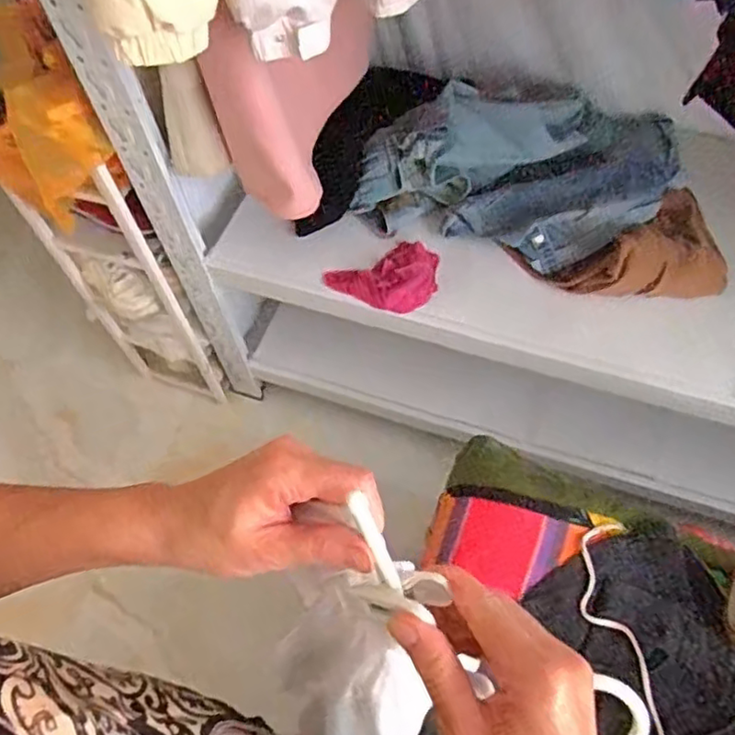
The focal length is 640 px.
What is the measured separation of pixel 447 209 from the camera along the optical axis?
1150mm

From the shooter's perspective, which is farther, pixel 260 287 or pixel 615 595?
pixel 260 287

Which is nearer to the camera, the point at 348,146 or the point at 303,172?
the point at 303,172

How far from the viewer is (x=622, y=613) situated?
812 millimetres

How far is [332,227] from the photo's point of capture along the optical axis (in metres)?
1.162

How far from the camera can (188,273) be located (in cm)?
117.1

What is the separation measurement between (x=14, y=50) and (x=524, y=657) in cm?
115.1

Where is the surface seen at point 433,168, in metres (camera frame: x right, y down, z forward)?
(0.118, -0.357, 1.146)

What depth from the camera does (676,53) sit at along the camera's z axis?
1.240 meters

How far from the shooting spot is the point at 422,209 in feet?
3.808

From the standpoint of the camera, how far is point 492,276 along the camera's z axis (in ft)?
3.769

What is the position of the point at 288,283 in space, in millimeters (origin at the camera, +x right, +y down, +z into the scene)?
(-141, -149, 1129)

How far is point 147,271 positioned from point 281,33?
2.114ft

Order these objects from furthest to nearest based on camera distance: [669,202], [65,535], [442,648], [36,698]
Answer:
[669,202] > [65,535] > [442,648] > [36,698]

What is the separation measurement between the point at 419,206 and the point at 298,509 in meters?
0.902

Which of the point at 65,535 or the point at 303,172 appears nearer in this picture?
the point at 65,535

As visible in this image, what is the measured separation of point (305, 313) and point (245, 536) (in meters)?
1.269

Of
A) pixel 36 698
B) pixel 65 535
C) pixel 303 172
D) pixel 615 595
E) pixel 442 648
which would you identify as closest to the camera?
pixel 36 698

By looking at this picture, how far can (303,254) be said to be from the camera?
3.767 feet

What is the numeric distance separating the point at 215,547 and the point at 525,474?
0.667 m

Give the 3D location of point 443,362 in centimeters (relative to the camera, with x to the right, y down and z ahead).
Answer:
(19.6, -1.3, 164.9)

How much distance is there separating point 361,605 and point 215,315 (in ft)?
3.353

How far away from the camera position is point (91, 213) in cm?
109.0
